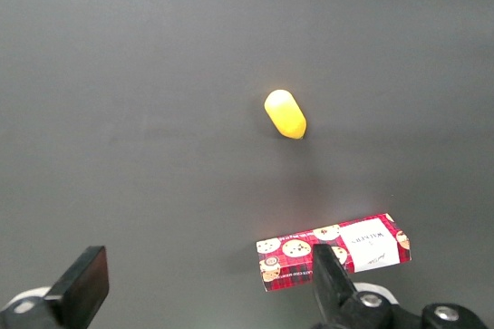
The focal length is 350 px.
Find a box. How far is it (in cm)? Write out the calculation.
Pixel: (366, 244)
Opposite edges: (259, 266), (405, 235)
Size in pixels = √((405 − 259)² + (266 − 235)²) = 149 px
Actual size ≈ 25.4 cm
Distance from the camera = focal length × actual size / size in pixels = 350 × 25.4 / 149 = 59.7 cm
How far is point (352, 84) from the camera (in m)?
0.569
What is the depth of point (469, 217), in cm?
61.9
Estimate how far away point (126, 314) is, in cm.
66.3
